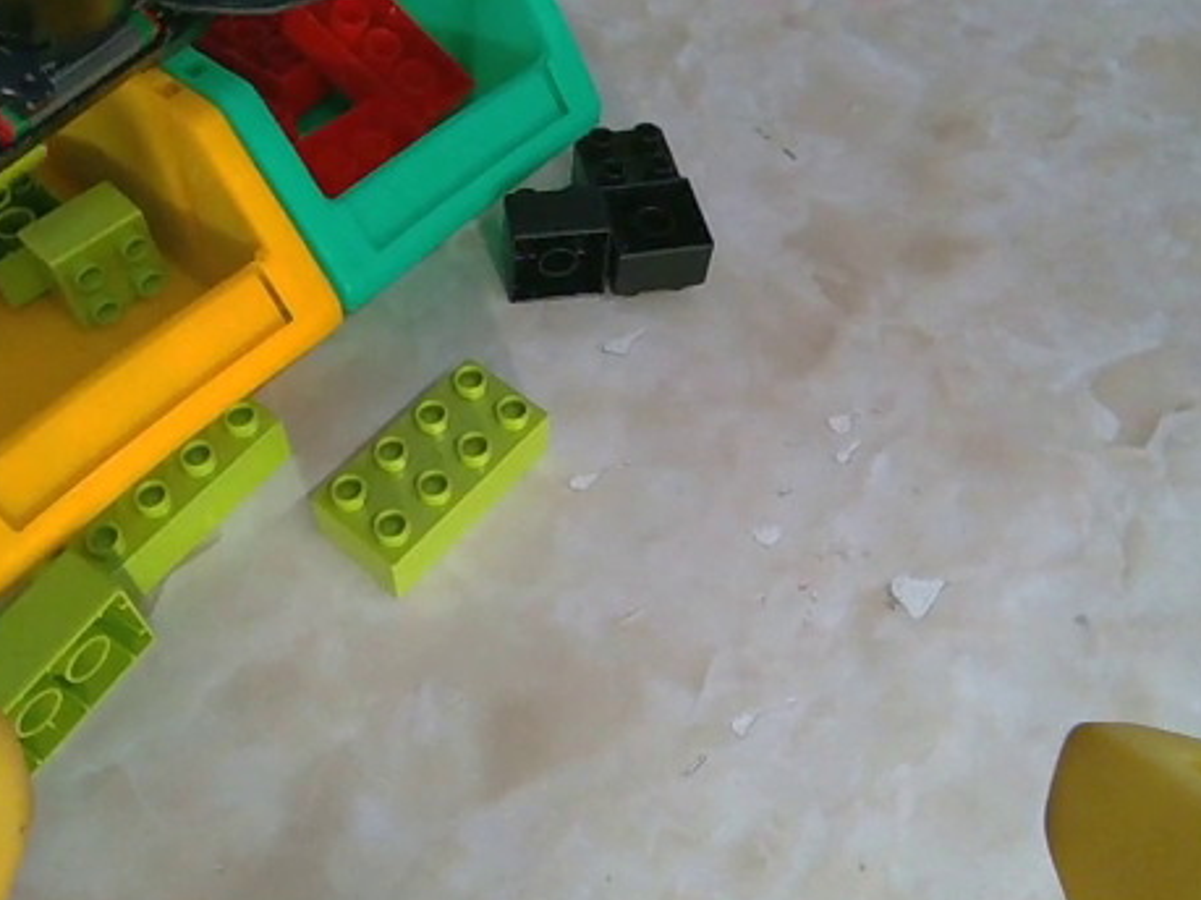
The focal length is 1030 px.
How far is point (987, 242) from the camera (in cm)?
36.2
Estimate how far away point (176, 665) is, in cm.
26.8
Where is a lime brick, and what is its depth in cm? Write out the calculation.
Location: (451, 453)
Edge pixels: (350, 553), (513, 390)
Size in pixels = sqrt((513 - 350)^2 + (553 - 390)^2) = 231 px
True size ≈ 6.3 cm
Distance from the camera = focal length * true size / size in pixels = 1030 * 6.3 / 231 = 28.1 cm
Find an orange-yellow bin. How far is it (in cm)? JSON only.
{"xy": [113, 398], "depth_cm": 26.2}
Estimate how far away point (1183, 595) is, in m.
0.284
